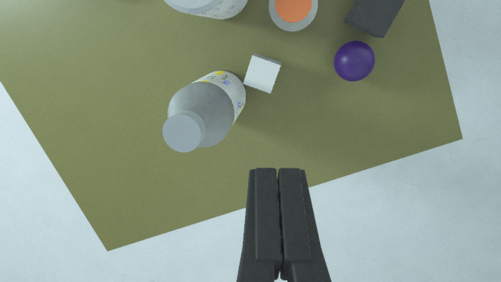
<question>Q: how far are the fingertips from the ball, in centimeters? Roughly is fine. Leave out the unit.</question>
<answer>24</answer>
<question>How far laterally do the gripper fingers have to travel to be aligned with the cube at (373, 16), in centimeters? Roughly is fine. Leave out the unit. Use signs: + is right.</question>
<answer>11</answer>
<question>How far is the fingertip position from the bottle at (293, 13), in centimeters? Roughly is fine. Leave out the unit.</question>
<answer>19</answer>
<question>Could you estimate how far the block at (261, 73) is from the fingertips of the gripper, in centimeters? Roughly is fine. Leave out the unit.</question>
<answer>24</answer>
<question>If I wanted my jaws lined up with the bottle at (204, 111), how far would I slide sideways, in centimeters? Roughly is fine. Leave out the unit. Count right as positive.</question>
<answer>-5</answer>
